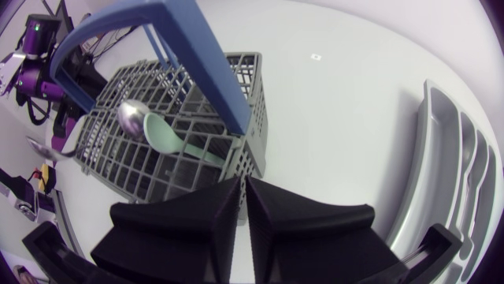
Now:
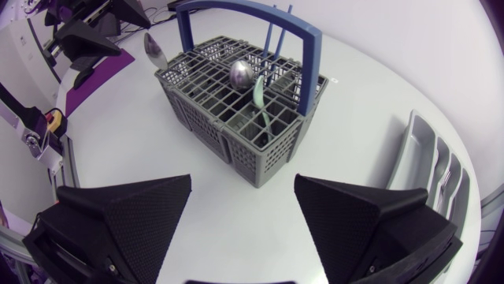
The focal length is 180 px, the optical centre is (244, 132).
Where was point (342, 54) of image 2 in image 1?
[322, 19]
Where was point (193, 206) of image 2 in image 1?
hidden
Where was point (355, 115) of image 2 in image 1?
[352, 100]
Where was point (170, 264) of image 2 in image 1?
out of view
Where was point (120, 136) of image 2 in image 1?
[94, 185]
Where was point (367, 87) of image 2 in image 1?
[361, 54]
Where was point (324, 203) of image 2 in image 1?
on the gripper
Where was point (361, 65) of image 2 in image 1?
[347, 28]
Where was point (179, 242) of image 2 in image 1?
out of view
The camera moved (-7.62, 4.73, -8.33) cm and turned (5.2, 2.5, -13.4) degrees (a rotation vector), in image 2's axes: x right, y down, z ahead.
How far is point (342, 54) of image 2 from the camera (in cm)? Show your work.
Same point in image 1: (322, 19)
Lens distortion: too large to triangulate
Depth ~ 47.0 cm
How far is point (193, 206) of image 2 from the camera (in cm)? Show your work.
Same point in image 1: hidden, so can't triangulate
Depth ~ 24.5 cm
